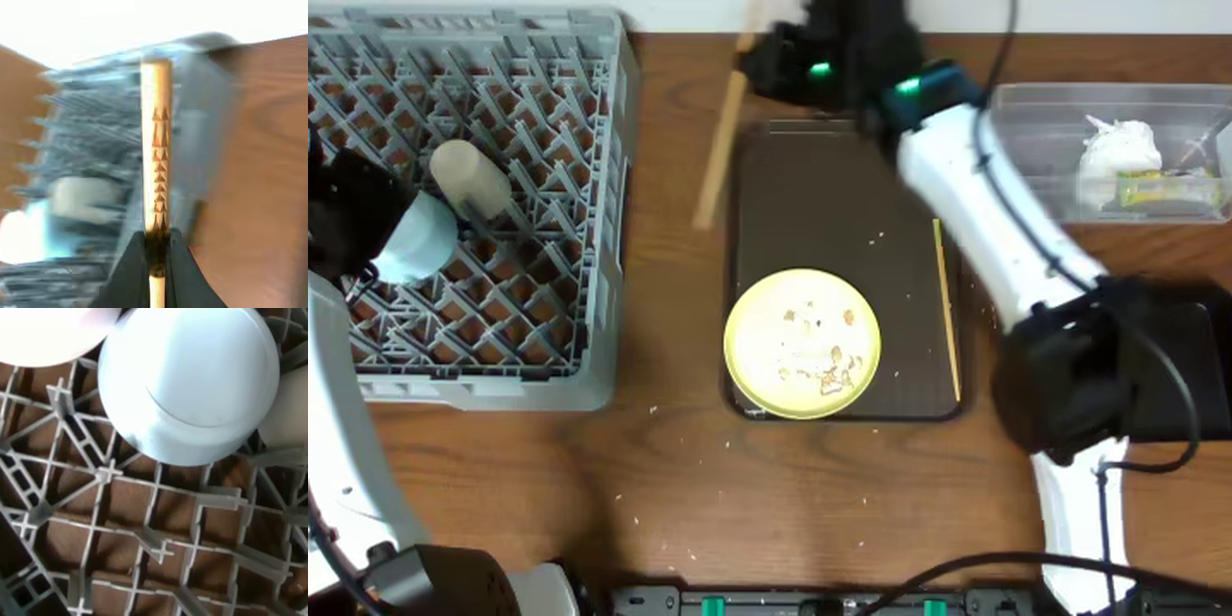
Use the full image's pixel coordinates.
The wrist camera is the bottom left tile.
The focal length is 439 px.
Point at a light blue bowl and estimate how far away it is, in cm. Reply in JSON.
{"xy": [189, 373], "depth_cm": 25.2}
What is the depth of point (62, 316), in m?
0.248
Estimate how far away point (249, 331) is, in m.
0.264
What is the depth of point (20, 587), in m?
0.302
